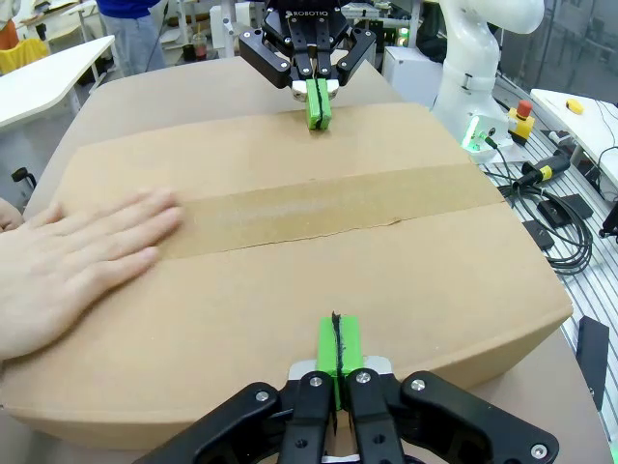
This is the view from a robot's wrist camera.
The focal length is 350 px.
How far away does the point at (450, 197) sit from the point where this was shot? Report lengths in inches. Roughly is fine. Just the number. 9
Quick one: depth of the point at (268, 332)? Report lengths in inches. Roughly is fine. Just the number. 6
How far do you reckon the point at (174, 314) is from the point at (189, 196)? Report lengths in inches. Roughly is fine. Just the number. 4
How far away does the point at (473, 93) sit from the point where this was shot? Report lengths in inches. Roughly is fine. Just the number. 24
From the camera, how far is the point at (513, 241)? Report lengths in inches. Roughly is fine. Just the number. 8
Check whether the point at (189, 196) lies at a greater depth than the point at (372, 153). Answer yes or no. no
Are the camera and the point at (174, 314) separated by more than 11 inches? Answer yes or no. no
